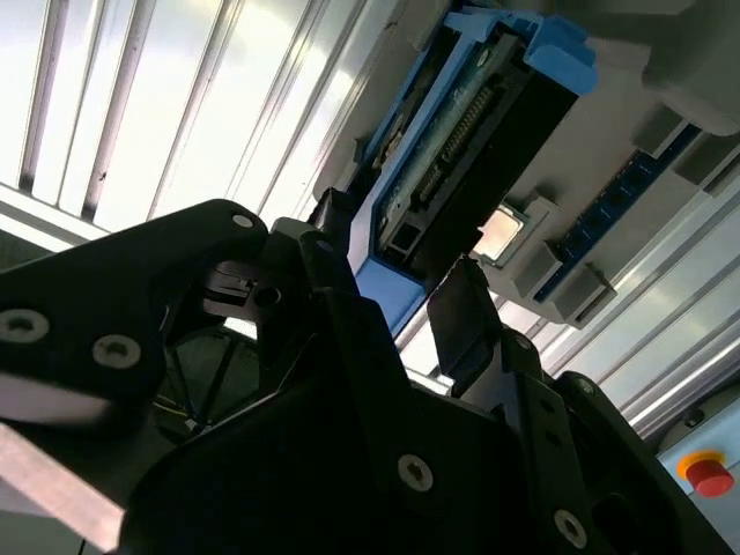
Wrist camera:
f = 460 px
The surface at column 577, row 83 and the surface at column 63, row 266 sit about 11.1 cm from each other.
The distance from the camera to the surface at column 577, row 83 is 10.6 cm.
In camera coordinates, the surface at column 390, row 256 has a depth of 13.8 cm.
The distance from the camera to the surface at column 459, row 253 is 13.7 cm.
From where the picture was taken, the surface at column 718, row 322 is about 34.2 cm away.
